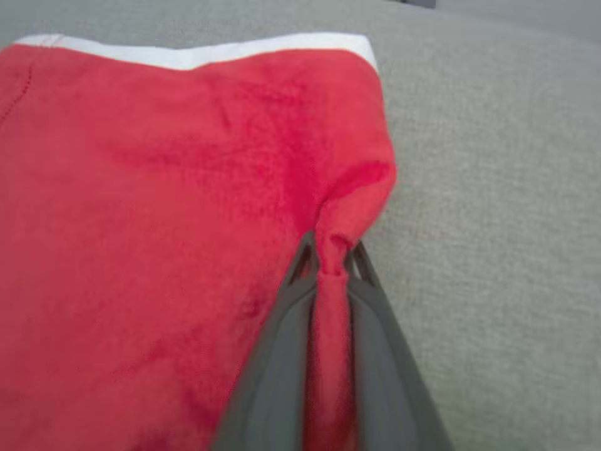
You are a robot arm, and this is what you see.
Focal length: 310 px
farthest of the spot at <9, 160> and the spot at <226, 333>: the spot at <9, 160>
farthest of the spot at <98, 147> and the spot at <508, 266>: the spot at <98, 147>
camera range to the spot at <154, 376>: 12 cm
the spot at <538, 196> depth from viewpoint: 13 cm
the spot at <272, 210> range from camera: 13 cm
